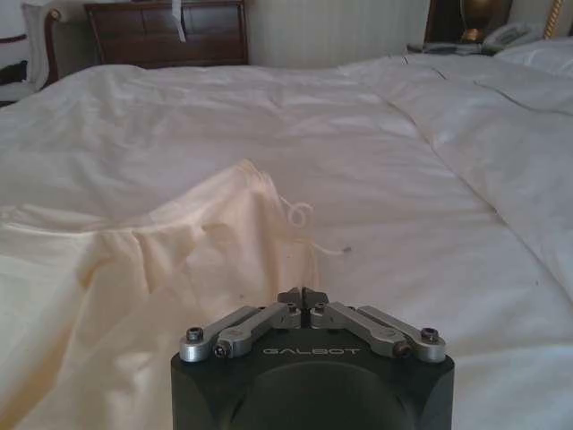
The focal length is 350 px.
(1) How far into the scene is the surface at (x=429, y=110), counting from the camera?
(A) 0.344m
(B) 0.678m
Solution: (B) 0.678m
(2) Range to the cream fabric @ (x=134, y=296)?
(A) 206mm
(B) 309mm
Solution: (B) 309mm
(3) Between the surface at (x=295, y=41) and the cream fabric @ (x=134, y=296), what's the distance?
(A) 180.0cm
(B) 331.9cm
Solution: (B) 331.9cm
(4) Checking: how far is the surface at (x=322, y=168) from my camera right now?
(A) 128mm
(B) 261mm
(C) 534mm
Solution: (C) 534mm
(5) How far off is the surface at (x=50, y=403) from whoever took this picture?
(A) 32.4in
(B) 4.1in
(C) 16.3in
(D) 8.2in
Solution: (D) 8.2in
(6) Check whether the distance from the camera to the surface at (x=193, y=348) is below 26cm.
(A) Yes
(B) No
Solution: (A) Yes
